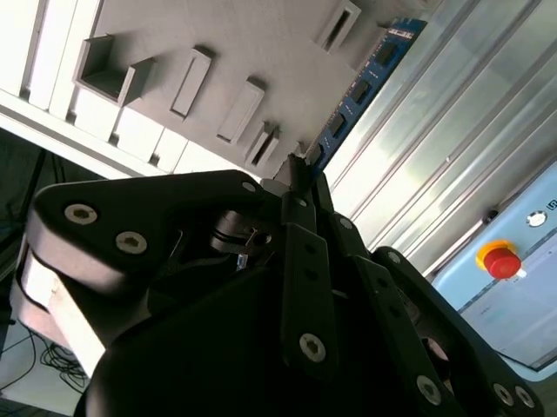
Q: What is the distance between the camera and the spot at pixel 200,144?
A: Approx. 30.9 centimetres
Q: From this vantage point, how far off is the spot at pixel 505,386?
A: Approx. 8.6 centimetres
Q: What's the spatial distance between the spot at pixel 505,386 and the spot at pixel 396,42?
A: Approx. 12.7 centimetres
